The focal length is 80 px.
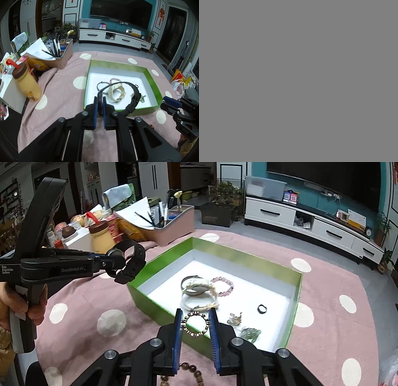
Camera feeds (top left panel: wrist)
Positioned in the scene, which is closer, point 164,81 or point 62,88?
point 62,88

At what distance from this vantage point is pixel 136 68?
0.328m

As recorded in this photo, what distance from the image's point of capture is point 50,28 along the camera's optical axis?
220.9 centimetres

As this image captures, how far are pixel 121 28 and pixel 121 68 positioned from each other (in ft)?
6.467

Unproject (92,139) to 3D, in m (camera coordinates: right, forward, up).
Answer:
(-0.020, 0.165, -0.172)

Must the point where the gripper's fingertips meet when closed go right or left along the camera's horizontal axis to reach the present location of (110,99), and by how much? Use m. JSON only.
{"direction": "right", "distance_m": 0.039}

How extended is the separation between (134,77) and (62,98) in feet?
1.152

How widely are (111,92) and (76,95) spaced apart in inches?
4.84

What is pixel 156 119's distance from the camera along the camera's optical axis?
216 millimetres

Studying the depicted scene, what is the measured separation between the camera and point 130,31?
1700 millimetres

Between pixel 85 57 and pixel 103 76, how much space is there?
17.7cm

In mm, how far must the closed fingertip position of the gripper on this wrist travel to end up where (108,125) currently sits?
68

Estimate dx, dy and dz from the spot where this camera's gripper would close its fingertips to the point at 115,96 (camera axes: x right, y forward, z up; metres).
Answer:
(0.062, 0.149, -0.031)

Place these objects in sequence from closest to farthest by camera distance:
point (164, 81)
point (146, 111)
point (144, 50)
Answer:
point (146, 111) < point (164, 81) < point (144, 50)

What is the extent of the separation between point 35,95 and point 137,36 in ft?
7.633

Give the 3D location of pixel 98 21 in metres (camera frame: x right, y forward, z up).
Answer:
(-0.033, 1.311, 1.234)

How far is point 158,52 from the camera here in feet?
6.950

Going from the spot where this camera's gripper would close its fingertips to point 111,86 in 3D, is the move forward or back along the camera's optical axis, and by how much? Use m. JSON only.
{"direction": "forward", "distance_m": 0.123}

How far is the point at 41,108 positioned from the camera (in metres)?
0.195

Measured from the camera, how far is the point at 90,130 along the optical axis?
0.606ft

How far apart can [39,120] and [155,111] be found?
1.470 feet

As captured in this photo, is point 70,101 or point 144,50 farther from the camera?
point 144,50

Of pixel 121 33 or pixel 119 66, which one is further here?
pixel 121 33

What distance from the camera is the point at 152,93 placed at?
0.872 ft

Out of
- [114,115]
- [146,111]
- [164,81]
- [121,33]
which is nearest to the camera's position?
[114,115]

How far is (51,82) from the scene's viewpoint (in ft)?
0.919

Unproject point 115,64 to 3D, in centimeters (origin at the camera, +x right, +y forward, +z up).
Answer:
(6.8, 31.7, 6.1)
